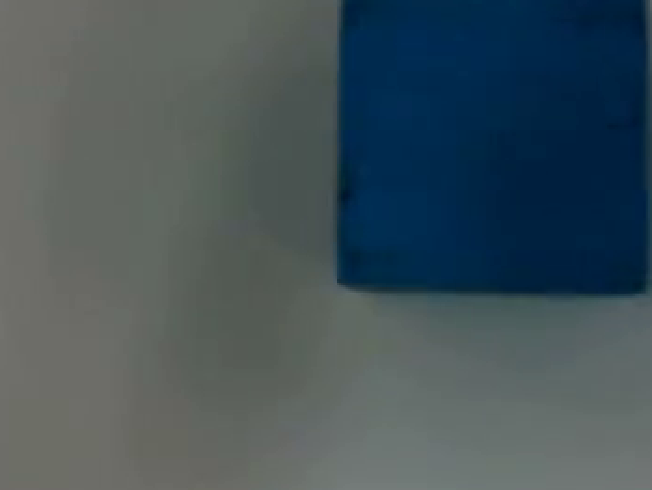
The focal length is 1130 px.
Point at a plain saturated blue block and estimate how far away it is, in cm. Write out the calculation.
Position in the image: (496, 140)
Edges: (339, 136), (646, 141)
Size in pixels = sqrt((646 - 339)**2 + (141 - 136)**2) = 307 px
True size ~ 4.8 cm
Distance from the camera = focal length * true size / size in pixels = 1130 * 4.8 / 307 = 17.7 cm
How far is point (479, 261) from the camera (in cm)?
18.0
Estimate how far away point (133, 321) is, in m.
0.230
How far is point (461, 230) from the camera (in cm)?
18.0
